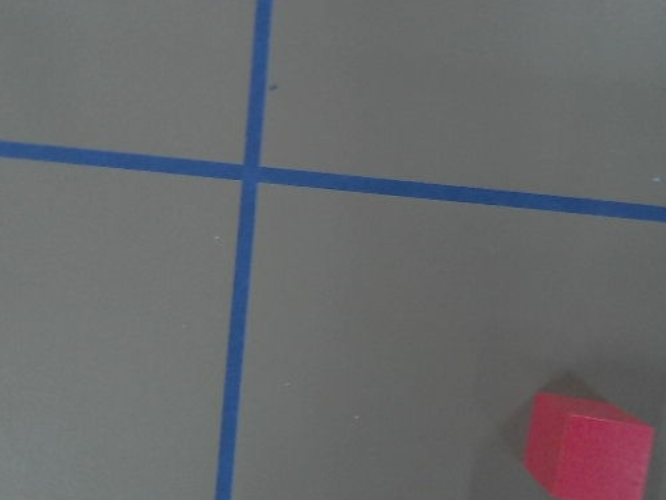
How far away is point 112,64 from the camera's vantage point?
35.1 cm

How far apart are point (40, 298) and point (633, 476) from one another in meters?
0.345

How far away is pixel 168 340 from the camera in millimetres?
363

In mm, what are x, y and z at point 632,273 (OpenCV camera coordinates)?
(180, 14, 369)

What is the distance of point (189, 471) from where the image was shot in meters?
0.369

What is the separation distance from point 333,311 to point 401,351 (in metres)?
0.047

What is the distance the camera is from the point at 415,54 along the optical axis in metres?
0.356

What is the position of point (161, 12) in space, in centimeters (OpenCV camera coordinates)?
(-9.8, -13.7, 35.0)

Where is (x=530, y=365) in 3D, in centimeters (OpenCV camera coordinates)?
(11.9, 7.0, 37.1)

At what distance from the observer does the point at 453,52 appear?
357mm

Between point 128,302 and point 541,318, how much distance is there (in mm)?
245

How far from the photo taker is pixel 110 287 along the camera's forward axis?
0.360m

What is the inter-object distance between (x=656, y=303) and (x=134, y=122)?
328 mm

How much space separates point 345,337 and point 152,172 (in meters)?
0.149

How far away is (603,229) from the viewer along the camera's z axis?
367mm

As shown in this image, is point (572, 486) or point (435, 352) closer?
point (572, 486)

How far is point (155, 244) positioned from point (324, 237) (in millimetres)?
99

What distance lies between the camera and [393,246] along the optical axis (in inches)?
14.32

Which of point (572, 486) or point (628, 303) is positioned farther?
point (628, 303)

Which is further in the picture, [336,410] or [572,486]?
[336,410]

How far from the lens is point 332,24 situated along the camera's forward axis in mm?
354
